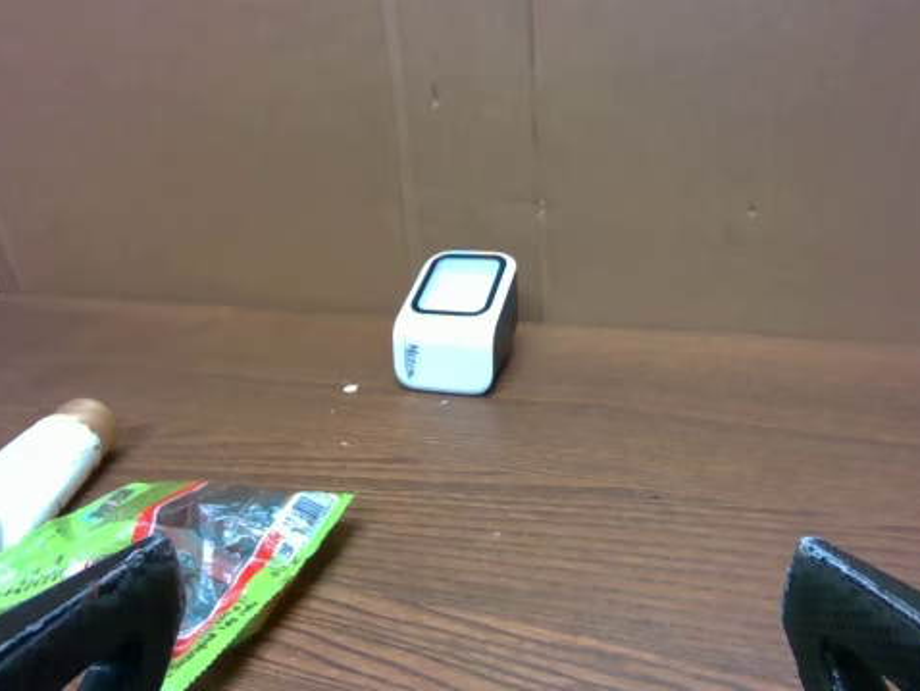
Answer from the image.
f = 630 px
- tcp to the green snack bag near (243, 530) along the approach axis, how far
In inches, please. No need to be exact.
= 8
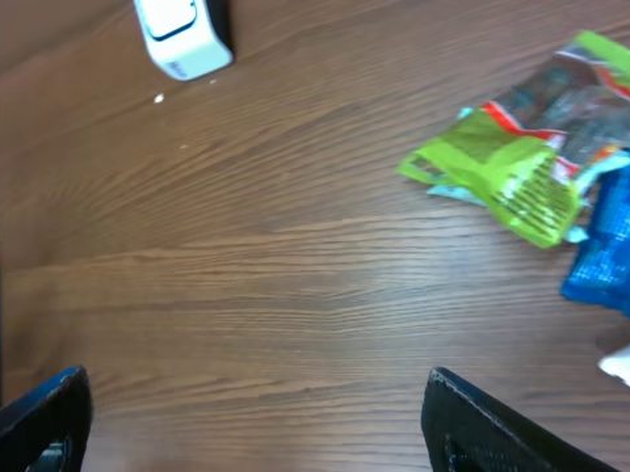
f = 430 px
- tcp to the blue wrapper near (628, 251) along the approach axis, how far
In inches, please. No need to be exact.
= 8
